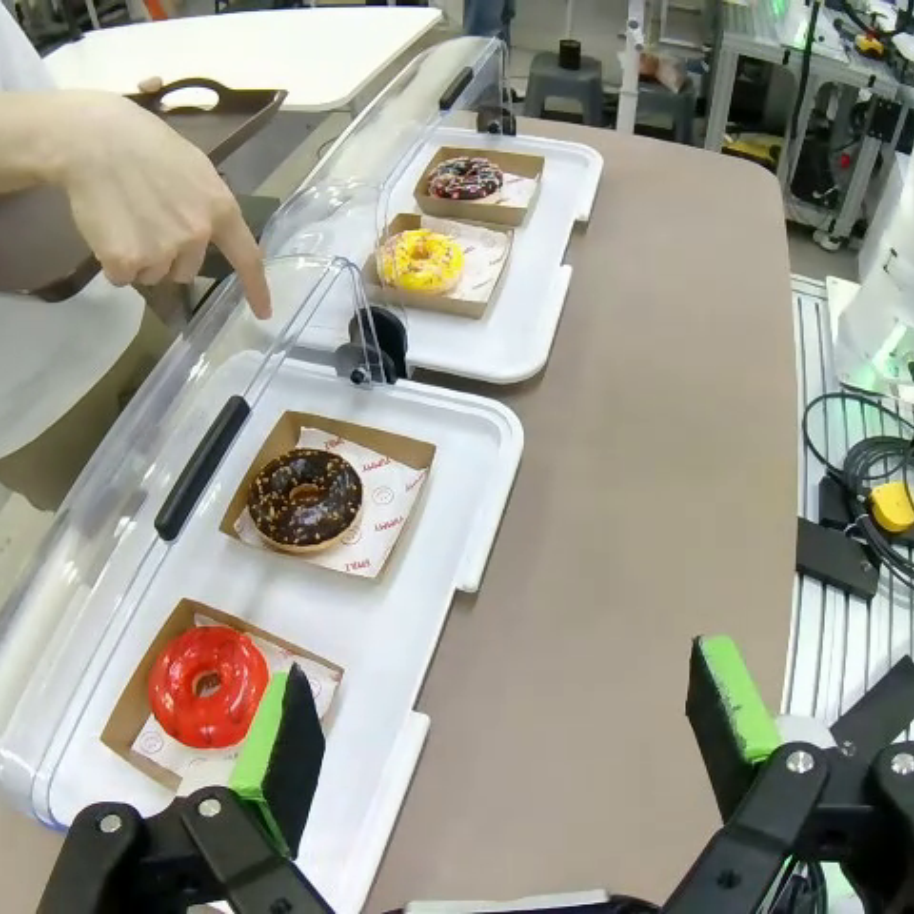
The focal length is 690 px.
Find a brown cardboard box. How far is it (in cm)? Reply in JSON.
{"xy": [515, 162], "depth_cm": 83.7}
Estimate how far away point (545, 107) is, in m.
2.418
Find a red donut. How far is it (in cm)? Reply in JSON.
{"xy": [210, 675], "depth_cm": 45.8}
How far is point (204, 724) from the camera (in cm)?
43.1
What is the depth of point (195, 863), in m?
0.086
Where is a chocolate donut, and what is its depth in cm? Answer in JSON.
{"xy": [303, 499], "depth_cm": 53.7}
